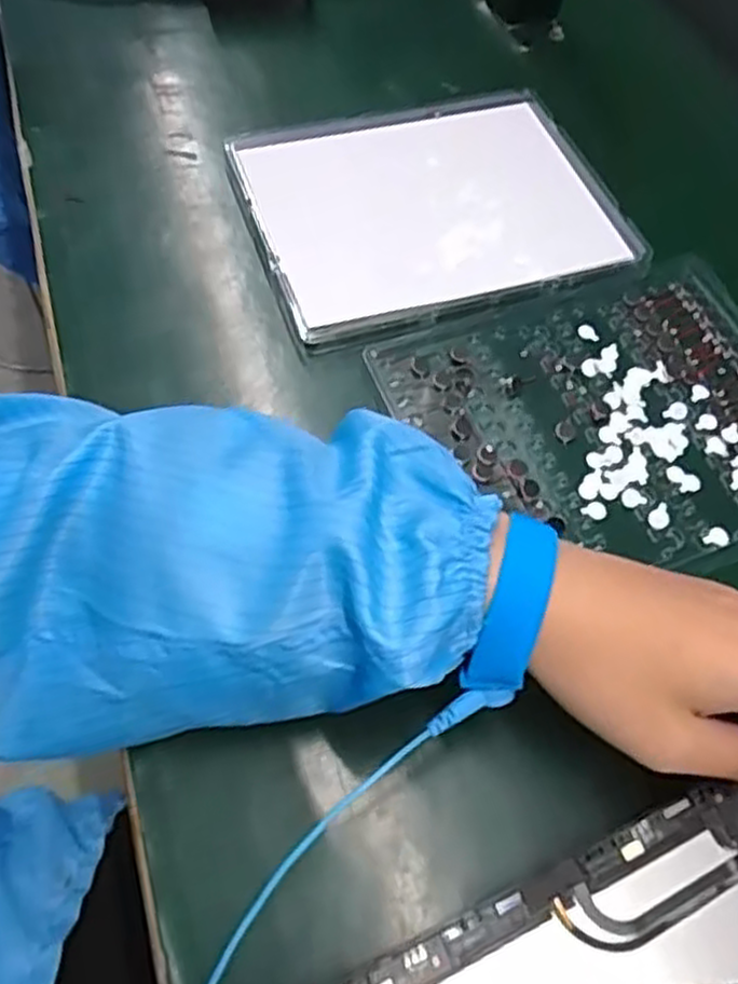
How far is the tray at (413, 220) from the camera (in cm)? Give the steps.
Edge pixels: (261, 249), (590, 167)
Actual span ≈ 20.3 cm
Span in pixels = sqrt((590 - 261)^2 + (249 - 167)^2) = 339 px
Focal length ≈ 810 px
Depth = focal length * actual span / span in pixels = 810 * 20.3 / 339 = 48.5 cm
